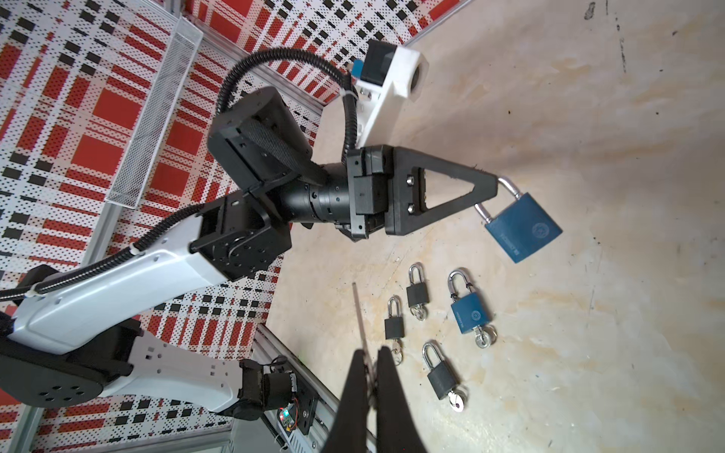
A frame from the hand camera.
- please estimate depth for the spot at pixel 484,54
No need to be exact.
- 41 centimeters
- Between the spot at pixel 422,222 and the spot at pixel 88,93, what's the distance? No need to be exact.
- 84 centimeters
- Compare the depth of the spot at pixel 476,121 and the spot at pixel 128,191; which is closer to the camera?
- the spot at pixel 476,121
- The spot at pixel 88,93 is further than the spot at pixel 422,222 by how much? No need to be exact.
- 38 centimeters
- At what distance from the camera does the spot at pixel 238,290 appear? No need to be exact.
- 78 centimeters
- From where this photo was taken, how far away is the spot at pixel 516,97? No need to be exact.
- 35 centimeters
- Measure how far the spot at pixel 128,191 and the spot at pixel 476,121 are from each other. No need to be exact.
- 76 centimeters
